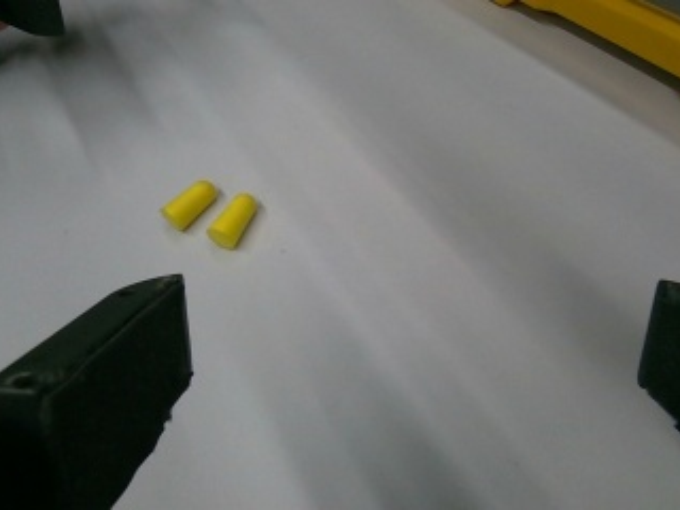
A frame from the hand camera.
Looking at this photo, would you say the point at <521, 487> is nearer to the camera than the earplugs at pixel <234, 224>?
yes
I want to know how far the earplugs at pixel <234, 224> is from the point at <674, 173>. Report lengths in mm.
180 mm
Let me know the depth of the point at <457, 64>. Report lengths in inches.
9.3 in
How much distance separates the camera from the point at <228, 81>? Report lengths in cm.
26.3 cm
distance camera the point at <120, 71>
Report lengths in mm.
288 mm
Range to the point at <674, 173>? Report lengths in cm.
17.7 cm
